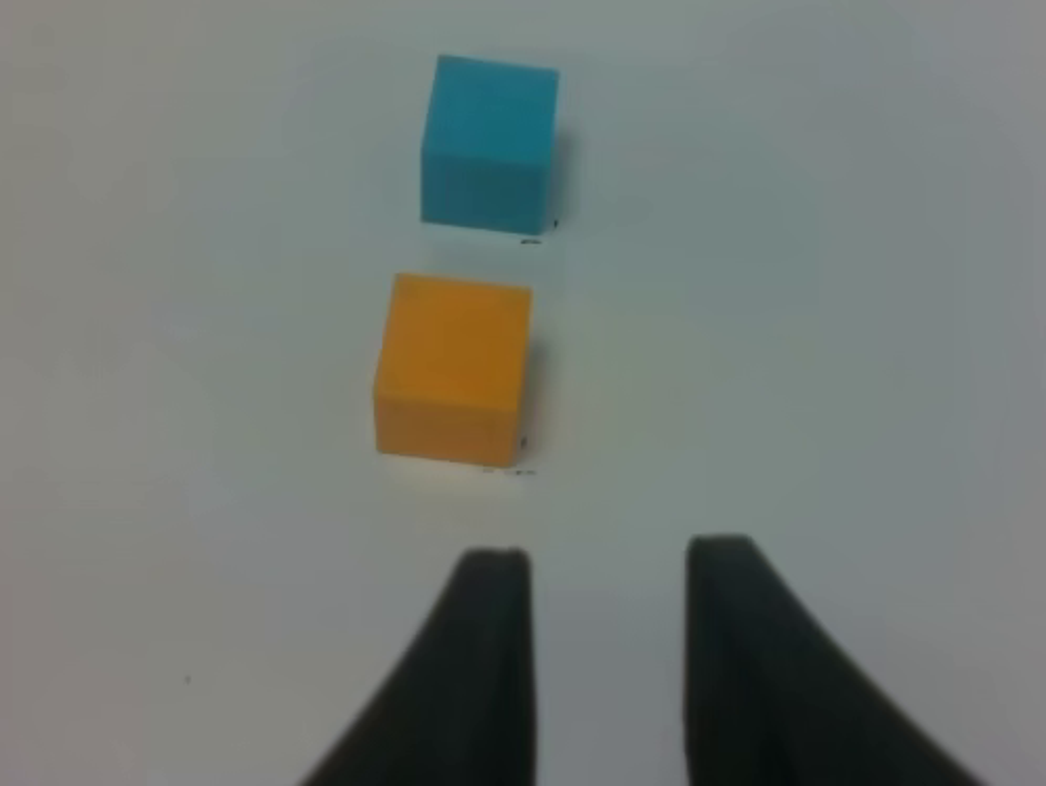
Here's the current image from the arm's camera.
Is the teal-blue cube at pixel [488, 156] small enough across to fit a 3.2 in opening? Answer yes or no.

Yes

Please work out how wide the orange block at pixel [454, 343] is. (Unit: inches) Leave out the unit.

1.5

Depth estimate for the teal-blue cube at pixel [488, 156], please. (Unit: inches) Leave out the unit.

15.4

